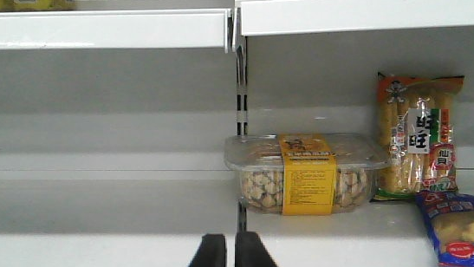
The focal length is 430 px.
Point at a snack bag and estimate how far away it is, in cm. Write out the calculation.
Pixel: (415, 106)
Endpoints: (416, 192), (420, 78)
Size in pixels = √((420 - 416)² + (192 - 78)²) = 114 px
Physical size ≈ 17.8 cm
Distance = focal length · physical size / size in pixels = 430 · 17.8 / 114 = 67.1 cm
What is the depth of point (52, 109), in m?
0.78
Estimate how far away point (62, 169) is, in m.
0.81
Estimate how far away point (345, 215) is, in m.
0.64
